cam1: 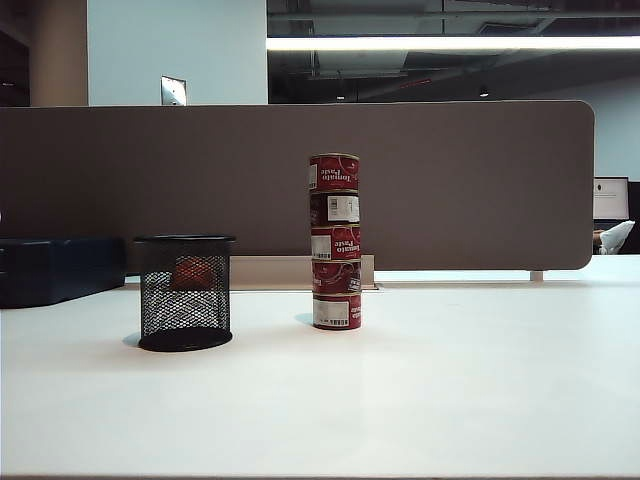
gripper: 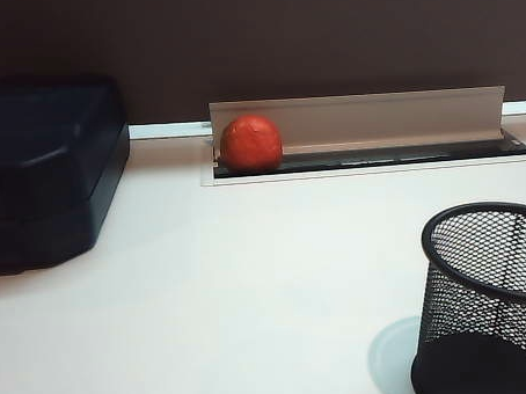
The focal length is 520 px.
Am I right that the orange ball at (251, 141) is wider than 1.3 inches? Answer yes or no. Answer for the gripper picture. yes
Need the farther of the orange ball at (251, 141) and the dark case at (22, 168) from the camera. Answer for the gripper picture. orange ball
